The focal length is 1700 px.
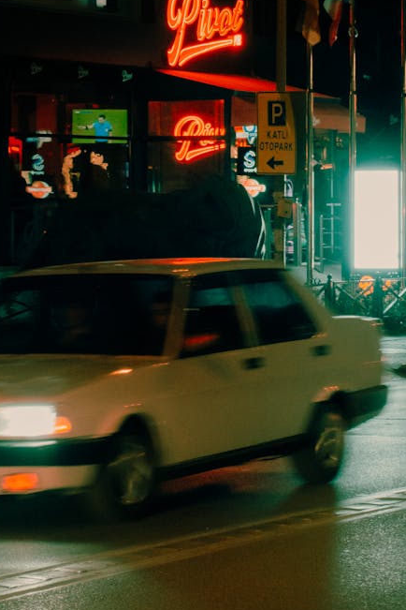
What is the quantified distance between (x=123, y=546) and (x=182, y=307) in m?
1.84

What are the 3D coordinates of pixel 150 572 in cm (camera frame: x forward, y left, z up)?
(872, 27, -136)

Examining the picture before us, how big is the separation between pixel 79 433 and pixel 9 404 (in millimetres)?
424

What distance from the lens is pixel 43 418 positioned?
376 inches

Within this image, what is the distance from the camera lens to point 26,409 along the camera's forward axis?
9.57 meters

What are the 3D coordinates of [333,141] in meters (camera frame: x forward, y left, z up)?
(40.40, -3.11, 3.88)

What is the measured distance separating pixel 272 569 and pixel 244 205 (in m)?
15.8

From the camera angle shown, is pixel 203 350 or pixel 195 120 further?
pixel 195 120

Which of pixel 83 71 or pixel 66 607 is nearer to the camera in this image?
pixel 66 607

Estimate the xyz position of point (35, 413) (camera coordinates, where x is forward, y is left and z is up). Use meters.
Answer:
(9.56, 0.95, -0.61)

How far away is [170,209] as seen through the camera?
23635 millimetres

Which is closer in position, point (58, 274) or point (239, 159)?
point (58, 274)

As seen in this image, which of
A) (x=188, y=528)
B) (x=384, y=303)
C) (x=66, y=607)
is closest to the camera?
(x=66, y=607)

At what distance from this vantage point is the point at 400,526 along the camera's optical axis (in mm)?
10013

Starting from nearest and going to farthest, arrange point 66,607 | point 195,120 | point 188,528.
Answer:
point 66,607, point 188,528, point 195,120

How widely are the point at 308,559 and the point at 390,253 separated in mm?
21067

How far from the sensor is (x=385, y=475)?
12.1 metres

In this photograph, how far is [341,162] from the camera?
45562mm

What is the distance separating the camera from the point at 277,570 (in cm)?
878

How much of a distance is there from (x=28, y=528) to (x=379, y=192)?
67.5 ft

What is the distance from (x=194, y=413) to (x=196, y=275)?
976 mm

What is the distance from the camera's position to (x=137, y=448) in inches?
395

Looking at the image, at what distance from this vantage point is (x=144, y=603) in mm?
8004
